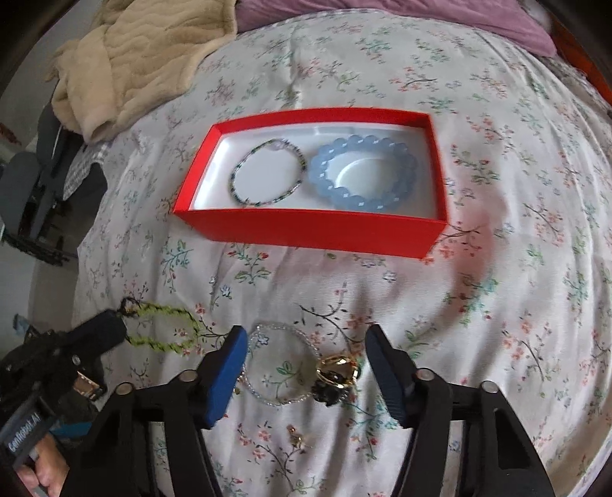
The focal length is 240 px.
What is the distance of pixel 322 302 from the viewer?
0.526ft

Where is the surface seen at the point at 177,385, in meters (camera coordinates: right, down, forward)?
(-0.047, 0.042, 0.069)

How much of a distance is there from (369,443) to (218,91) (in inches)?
17.48

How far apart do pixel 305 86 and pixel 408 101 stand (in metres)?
0.121

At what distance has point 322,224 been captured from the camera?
133 mm

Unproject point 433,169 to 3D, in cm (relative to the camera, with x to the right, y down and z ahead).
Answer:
(8.0, -6.3, 12.4)

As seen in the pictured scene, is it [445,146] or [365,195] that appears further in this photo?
[445,146]

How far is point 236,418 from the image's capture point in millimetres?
154

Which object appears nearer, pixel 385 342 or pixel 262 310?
pixel 385 342

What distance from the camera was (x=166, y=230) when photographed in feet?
0.690

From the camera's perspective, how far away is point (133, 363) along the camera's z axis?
0.628 ft

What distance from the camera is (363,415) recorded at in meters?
0.135

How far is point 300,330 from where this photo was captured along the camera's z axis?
16.2 cm

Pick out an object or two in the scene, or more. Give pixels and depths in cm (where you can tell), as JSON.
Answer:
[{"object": "thin multicolour bracelet", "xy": [268, 171]}, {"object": "blue bead bracelet", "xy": [363, 174]}, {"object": "clear beaded bracelet", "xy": [280, 367]}, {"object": "small gold earring", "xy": [297, 439], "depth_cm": 13.9}, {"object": "beige blanket", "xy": [134, 57]}, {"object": "red box", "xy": [317, 230], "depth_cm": 14.2}]

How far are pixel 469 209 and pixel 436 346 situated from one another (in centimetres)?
11.0

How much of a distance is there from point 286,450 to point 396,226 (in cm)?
17.1

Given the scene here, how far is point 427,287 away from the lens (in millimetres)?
146
